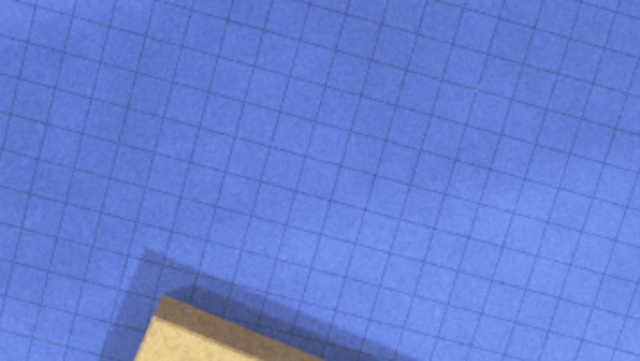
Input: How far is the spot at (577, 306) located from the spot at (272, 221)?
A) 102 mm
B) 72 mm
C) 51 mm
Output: A
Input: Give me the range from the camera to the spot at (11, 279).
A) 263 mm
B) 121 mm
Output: A
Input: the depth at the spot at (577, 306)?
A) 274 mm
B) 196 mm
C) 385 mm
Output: A
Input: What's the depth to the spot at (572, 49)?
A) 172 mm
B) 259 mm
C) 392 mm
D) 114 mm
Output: B
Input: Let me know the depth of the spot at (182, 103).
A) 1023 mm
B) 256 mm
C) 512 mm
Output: B
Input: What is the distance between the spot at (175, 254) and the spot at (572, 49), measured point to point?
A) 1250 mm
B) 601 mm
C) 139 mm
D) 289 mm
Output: C
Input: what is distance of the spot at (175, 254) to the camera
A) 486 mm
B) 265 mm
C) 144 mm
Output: B
